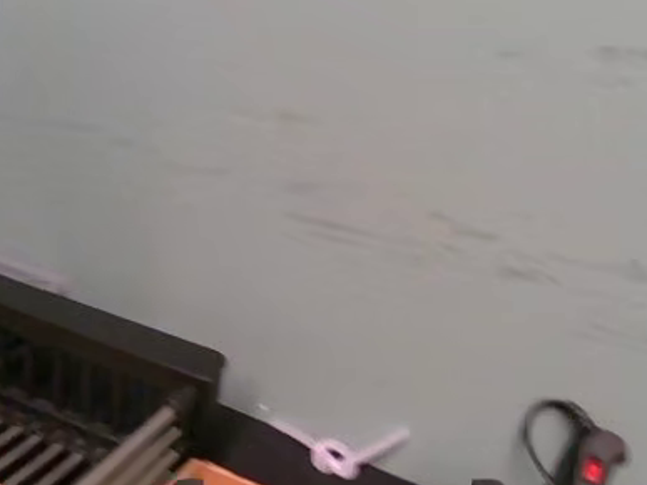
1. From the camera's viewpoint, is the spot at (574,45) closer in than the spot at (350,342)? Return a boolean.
true
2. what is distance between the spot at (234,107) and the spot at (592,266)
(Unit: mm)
231 millimeters
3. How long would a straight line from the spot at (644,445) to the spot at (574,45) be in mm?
220 millimeters
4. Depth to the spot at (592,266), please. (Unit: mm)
349 millimeters
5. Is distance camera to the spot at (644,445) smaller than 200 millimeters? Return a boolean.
false
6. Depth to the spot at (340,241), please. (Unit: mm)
411 millimeters
